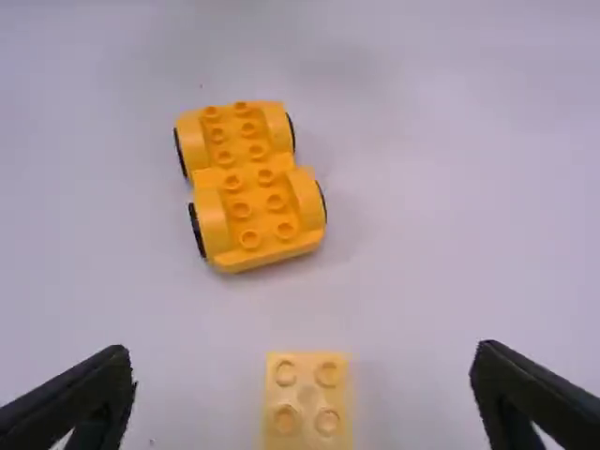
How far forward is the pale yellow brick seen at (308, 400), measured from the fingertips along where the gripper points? ~1.0 inches
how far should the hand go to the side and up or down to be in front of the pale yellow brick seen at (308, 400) 0.1 inches to the right, 1.7 inches down
